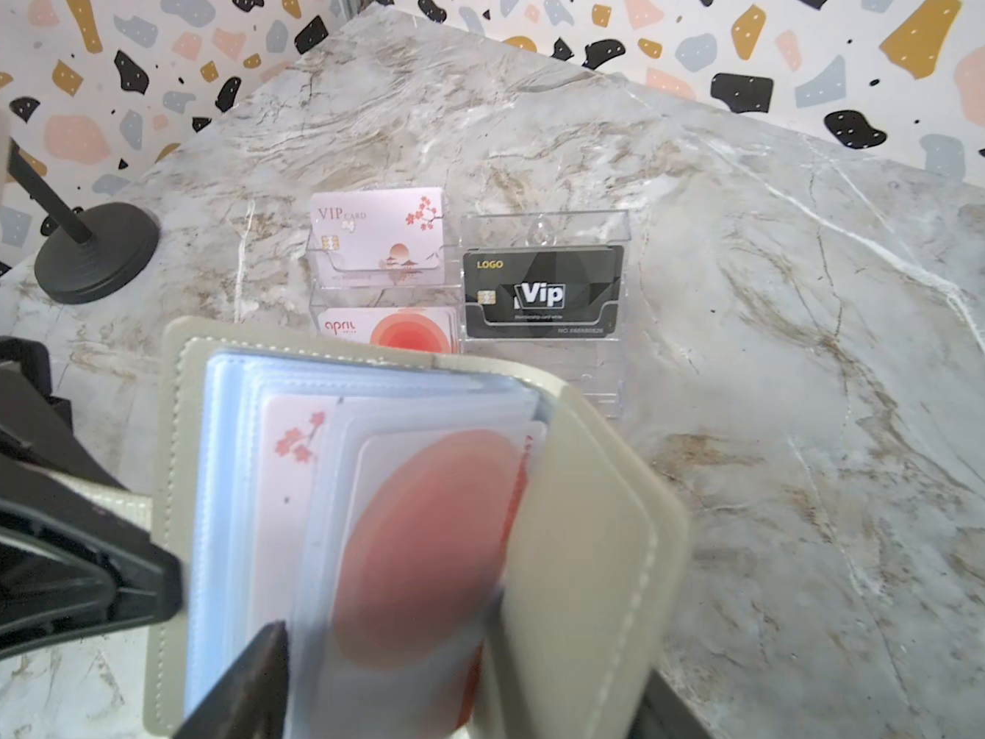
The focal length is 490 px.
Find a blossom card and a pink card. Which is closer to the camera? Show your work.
Blossom card: at (282, 465), depth: about 9.9 cm
Pink card: at (380, 237), depth: about 31.7 cm
Compare the depths: 9.9 < 31.7
Answer: blossom card
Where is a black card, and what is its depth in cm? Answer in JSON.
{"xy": [539, 295], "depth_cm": 30.5}
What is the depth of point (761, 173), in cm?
42.7
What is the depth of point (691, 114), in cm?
47.8
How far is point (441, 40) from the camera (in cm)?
60.8
